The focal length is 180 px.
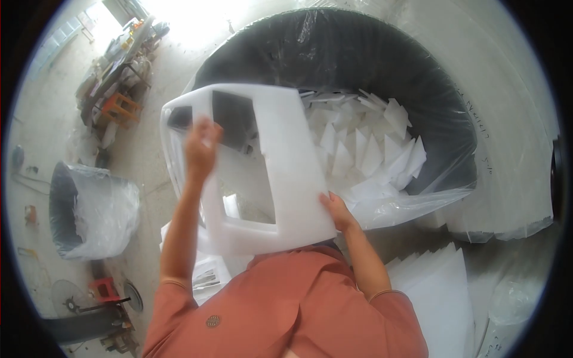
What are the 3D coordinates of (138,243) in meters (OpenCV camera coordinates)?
(-1.574, 0.690, 1.423)

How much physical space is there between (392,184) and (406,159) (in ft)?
0.48

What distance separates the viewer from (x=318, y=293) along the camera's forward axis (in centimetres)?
24.0

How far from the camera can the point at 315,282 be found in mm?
268

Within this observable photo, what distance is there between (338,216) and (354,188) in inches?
15.99

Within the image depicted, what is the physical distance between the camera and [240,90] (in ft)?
1.72

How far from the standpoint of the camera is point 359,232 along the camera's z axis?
441mm

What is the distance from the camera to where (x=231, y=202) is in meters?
1.30

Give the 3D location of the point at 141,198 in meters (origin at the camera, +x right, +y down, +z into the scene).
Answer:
(-1.536, 0.193, 1.534)

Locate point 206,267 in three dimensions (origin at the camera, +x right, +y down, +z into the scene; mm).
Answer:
(-460, 520, 927)

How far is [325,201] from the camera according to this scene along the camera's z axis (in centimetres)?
46.7

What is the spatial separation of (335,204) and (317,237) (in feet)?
0.33

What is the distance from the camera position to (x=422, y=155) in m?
0.69

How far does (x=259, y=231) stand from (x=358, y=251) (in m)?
0.26

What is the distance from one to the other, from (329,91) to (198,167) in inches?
38.90

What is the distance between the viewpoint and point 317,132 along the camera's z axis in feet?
2.97

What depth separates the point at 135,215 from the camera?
1.45 meters
